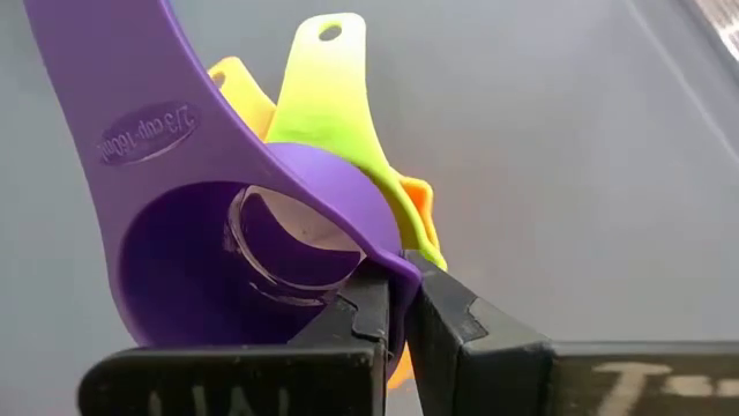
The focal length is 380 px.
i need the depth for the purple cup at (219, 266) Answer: I'd estimate 11.8 centimeters.
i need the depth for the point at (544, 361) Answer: I'd estimate 3.5 centimeters.
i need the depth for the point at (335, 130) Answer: I'd estimate 12.7 centimeters.
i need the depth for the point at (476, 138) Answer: I'd estimate 17.8 centimeters.
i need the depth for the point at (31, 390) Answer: I'd estimate 20.8 centimeters.
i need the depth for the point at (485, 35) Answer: I'd estimate 17.9 centimeters.
